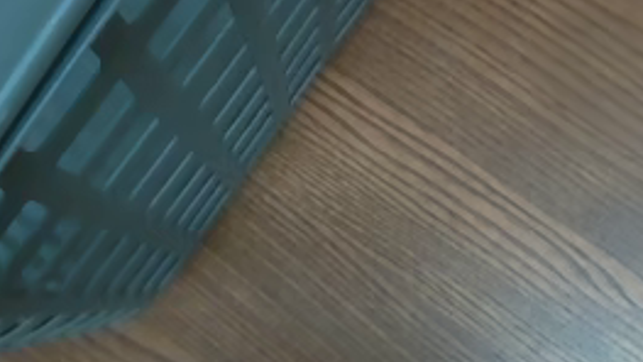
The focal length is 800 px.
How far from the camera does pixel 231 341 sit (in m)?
0.400

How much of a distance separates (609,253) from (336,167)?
14.4 centimetres

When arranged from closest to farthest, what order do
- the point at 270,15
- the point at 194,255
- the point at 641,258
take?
the point at 270,15
the point at 641,258
the point at 194,255

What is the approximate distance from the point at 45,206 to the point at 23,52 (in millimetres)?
65

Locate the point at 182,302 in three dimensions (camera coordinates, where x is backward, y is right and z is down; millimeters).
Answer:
(-407, -71, 62)

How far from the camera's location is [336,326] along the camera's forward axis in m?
0.394

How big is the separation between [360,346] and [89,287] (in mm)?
156

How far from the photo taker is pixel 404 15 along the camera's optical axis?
1.398 ft

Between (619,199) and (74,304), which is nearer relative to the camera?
(74,304)

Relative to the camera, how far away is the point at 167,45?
20.8cm

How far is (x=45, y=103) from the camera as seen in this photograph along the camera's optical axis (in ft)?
0.522

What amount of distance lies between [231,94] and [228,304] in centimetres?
15.4

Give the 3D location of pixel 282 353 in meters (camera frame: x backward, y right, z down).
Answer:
(-0.395, -0.019, 0.087)

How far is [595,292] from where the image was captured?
381 mm

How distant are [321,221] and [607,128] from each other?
0.152 meters

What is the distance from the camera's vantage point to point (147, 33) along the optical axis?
192mm

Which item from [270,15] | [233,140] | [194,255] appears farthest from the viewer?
[194,255]

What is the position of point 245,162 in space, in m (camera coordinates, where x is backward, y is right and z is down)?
(-0.368, -0.034, -0.008)

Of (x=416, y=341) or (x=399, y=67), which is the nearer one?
(x=416, y=341)

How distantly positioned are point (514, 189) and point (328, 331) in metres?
0.118

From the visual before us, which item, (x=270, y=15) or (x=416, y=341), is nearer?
(x=270, y=15)

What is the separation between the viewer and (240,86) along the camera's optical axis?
28.7 cm

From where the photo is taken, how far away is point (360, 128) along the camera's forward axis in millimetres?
416
